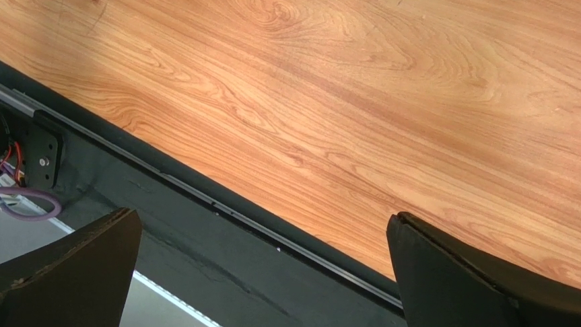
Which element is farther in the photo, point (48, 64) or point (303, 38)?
point (48, 64)

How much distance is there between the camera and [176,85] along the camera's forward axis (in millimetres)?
405

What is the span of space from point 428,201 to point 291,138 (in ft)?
0.400

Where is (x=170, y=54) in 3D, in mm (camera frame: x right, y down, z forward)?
(-112, -101, 399)

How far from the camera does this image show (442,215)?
0.342m

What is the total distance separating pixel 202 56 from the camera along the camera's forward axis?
0.387 metres

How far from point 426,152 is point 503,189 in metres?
0.059

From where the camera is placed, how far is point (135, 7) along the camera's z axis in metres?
0.401

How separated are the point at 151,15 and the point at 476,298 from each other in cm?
38.6

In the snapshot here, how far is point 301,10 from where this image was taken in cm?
34.3

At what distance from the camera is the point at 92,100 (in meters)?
0.450

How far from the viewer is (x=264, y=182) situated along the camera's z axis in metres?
0.394

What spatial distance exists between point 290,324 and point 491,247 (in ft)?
0.644

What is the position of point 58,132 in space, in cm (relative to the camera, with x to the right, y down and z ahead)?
(-26.5, -3.5, 47.8)

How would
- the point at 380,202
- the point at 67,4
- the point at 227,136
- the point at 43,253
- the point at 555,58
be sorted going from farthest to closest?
the point at 67,4
the point at 227,136
the point at 380,202
the point at 555,58
the point at 43,253

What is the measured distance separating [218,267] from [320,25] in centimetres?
25.3

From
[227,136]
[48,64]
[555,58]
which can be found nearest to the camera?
[555,58]

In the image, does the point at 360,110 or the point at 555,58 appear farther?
the point at 360,110

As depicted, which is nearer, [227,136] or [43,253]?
[43,253]

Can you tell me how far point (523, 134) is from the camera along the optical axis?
308 millimetres

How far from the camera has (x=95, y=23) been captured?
42.4cm

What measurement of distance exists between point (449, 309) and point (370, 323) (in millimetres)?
308

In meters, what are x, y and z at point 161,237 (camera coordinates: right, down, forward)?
(-0.139, 0.079, 0.456)
